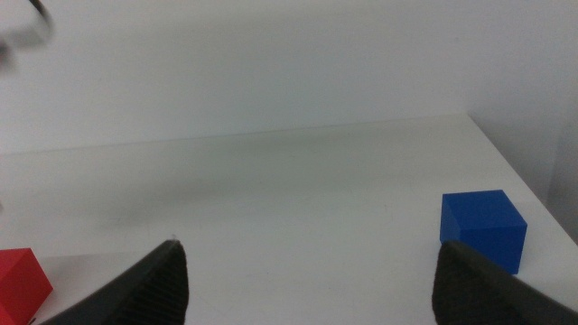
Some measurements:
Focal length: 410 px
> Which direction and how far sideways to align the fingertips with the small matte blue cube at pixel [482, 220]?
Right by 14.0 centimeters
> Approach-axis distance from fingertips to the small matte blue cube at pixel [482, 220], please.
17.9 centimeters
